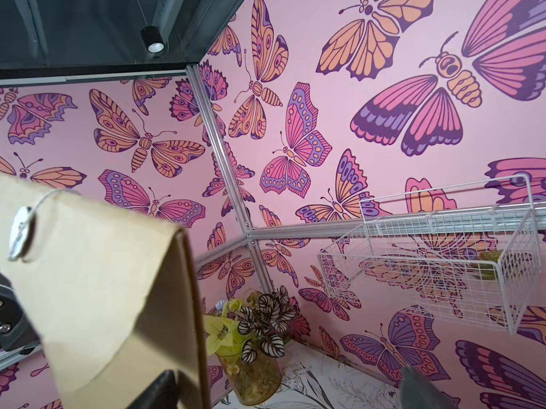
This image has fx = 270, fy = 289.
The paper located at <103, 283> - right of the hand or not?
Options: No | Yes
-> No
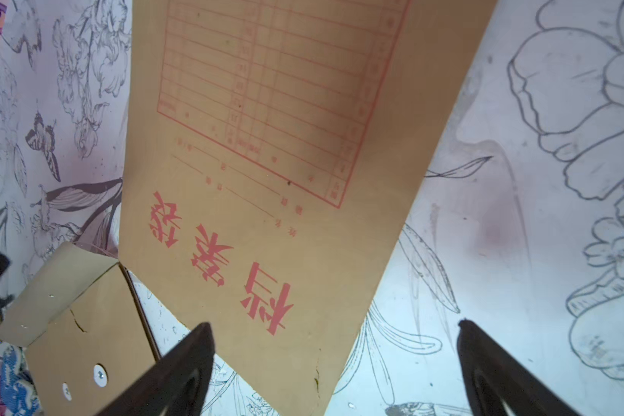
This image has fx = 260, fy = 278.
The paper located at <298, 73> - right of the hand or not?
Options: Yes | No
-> No
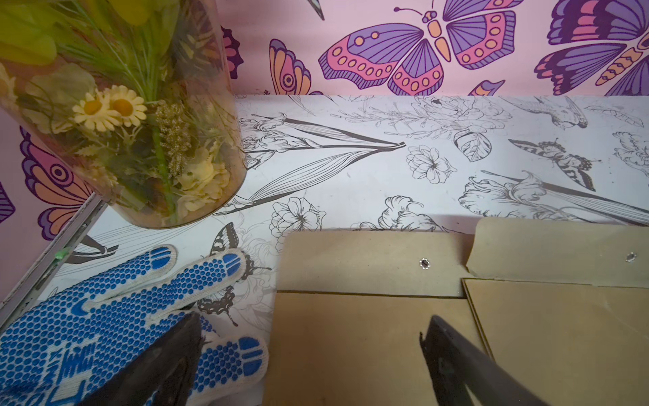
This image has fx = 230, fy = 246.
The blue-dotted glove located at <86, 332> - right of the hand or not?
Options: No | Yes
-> No
